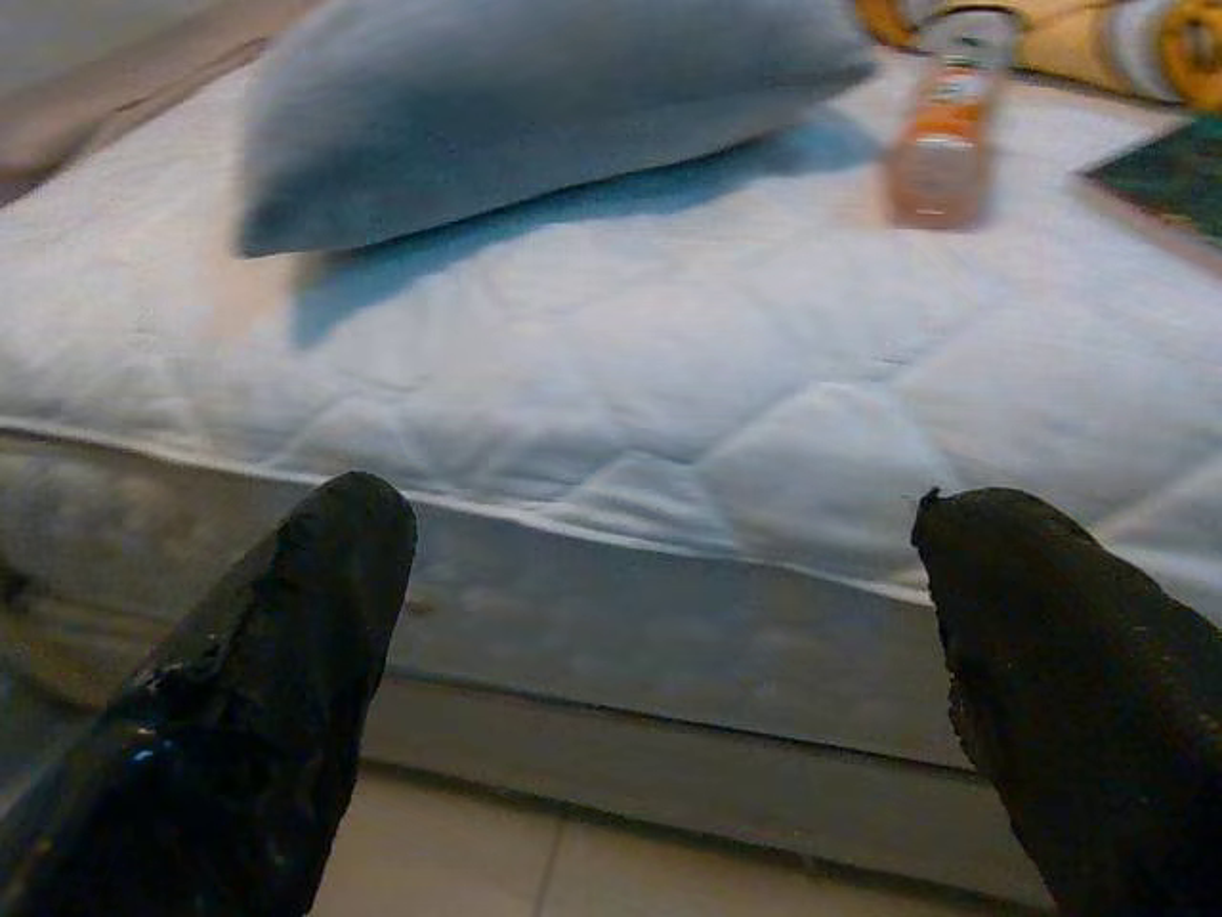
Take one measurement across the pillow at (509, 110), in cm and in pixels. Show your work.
Physical size ≈ 35.4 cm
Edges: (247, 132), (857, 81)
Size in pixels = √((857 − 247)² + (132 − 81)²) = 612 px
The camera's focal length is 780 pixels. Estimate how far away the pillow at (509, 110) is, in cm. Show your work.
Distance from the camera = focal length × physical size / size in pixels = 780 × 35.4 / 612 = 45.1 cm
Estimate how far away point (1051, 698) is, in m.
0.073
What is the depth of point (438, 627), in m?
0.569
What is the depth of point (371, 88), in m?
0.431
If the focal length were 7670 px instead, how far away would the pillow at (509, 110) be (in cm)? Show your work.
Distance from the camera = focal length × physical size / size in pixels = 7670 × 35.4 / 612 = 443.7 cm
